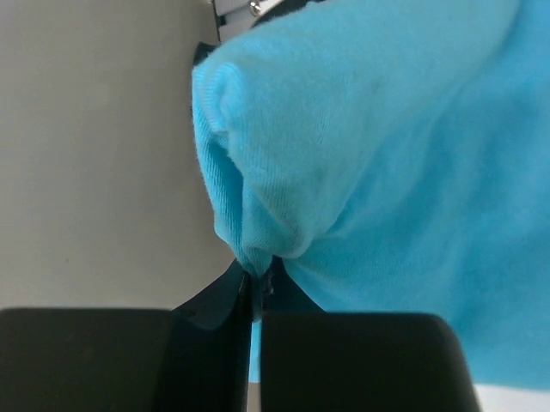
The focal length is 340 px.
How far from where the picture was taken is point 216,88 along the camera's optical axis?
0.086 m

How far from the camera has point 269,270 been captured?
106 mm

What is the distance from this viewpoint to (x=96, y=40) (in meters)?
0.188

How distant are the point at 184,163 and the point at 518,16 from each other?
0.202m

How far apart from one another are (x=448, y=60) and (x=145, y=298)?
0.685ft

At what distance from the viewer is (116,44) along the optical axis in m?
0.198

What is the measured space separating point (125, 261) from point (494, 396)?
23.7 cm

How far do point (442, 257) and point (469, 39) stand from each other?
90mm

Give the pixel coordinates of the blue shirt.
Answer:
[387,172]

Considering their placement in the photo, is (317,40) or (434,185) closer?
(317,40)

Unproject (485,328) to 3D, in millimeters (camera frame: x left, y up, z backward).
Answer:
(-99, -56, -156)

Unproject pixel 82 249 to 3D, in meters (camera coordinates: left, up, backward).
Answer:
(0.105, -0.022, -0.182)

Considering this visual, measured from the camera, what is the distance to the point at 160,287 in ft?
0.747

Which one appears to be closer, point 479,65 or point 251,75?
point 251,75

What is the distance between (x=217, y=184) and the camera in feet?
0.308

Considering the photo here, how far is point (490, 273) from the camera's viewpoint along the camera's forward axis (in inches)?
5.98

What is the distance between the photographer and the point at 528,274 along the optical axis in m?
0.147

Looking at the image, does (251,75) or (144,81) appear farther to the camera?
(144,81)
